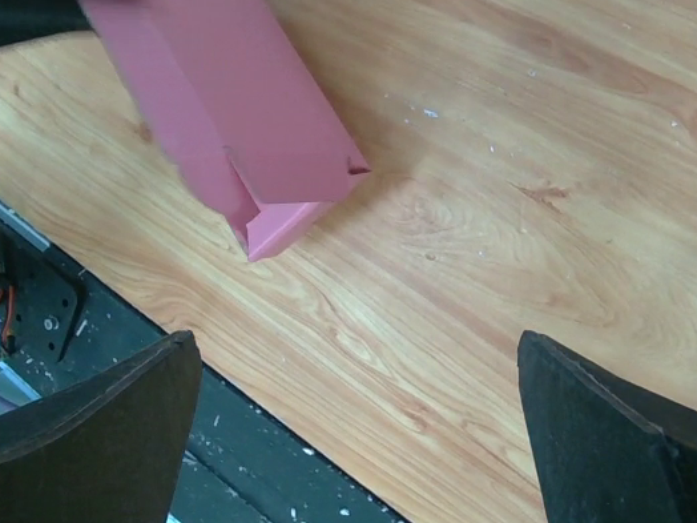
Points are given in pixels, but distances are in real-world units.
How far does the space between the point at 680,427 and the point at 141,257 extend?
37.5 centimetres

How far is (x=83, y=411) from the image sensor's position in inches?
3.62

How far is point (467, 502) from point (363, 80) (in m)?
0.24

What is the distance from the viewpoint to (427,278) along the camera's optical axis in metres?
0.32

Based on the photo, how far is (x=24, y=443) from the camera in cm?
7.8

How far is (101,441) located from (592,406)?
0.08 meters

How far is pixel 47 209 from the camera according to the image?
17.24 inches

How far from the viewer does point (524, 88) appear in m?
0.28

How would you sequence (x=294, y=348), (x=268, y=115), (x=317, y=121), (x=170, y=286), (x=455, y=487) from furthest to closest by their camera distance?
(x=170, y=286), (x=294, y=348), (x=455, y=487), (x=317, y=121), (x=268, y=115)

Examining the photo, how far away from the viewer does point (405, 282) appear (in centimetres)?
32.0

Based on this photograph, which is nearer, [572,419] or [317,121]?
[572,419]

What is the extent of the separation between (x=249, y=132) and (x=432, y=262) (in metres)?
0.12

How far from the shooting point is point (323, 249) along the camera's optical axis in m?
0.34

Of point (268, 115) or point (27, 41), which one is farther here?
point (268, 115)

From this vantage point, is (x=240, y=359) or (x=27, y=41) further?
(x=240, y=359)

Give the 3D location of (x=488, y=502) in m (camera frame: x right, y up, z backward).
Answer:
(0.079, -0.135, -0.313)

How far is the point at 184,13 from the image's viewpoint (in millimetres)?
231

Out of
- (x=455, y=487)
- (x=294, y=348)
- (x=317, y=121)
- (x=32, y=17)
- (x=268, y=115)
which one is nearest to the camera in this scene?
(x=32, y=17)

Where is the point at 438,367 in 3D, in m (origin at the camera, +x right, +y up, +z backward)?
(0.050, -0.060, -0.318)

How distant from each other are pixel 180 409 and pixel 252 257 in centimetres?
17.3

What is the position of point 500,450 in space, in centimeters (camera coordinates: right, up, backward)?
(8.3, -10.3, -30.7)

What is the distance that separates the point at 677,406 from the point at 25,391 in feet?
1.63

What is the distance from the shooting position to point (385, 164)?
1.042 ft
